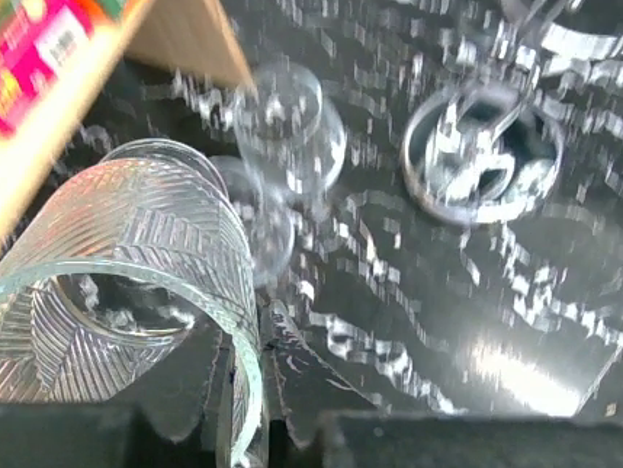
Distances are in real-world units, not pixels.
[request] Measure the spot at (93, 326) to the spot at (273, 295), straight line.
[reply] 39 cm.
[request] Out of the spot at (308, 179) and the spot at (437, 31), which one is the farther away?
[reply] The spot at (437, 31).
[request] Find the depth of the spot at (359, 195).
[reply] 56 cm.
[request] Give the depth of the spot at (93, 326) relative to the camera.
[reply] 15 cm.
